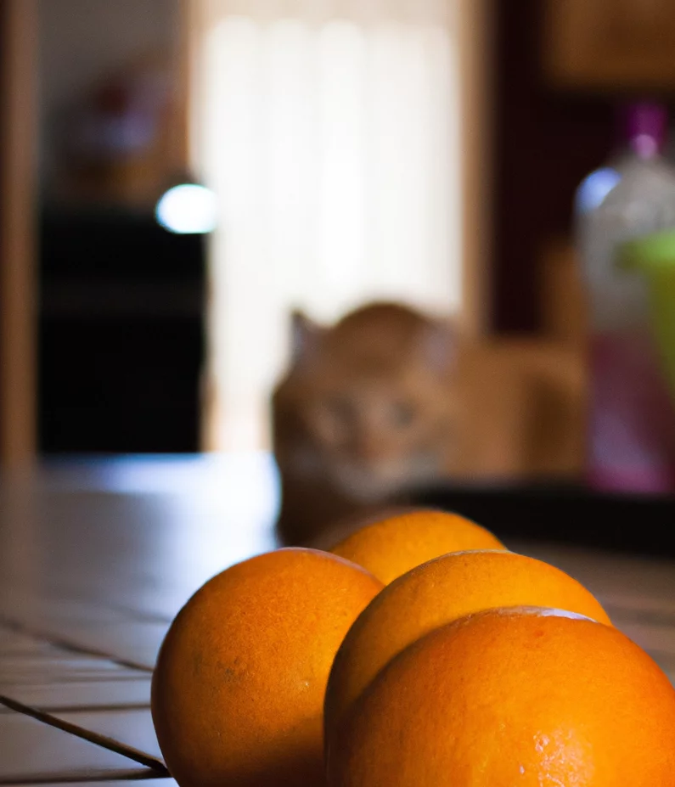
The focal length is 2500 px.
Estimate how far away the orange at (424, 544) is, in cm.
71.9
